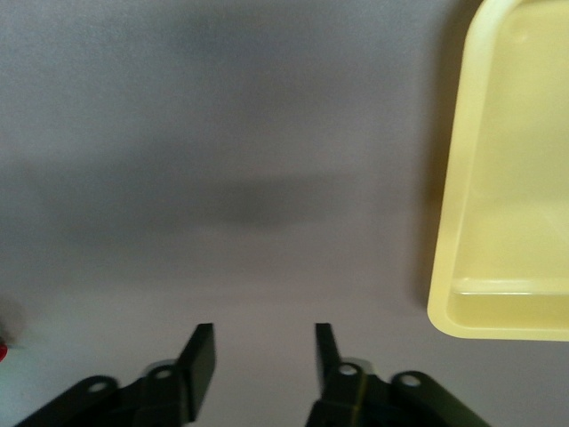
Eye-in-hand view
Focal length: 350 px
What is the true 3D distance from the spot at pixel <204, 138> to the spot at pixel <471, 139>? about 172 millimeters
Looking at this photo, what's the depth of the spot at pixel <430, 19>? about 189 millimeters
Out of the spot at pixel <188, 45> and the spot at pixel <204, 138>, which is closer in? the spot at pixel <188, 45>
Work out how far the spot at pixel <394, 203> is from the camera's viewpoint. about 256 millimeters
From this vantage point, how far off is the spot at pixel <188, 201>? about 277 millimeters
How much distance separates the camera from the spot at pixel <189, 409>? about 122 millimeters
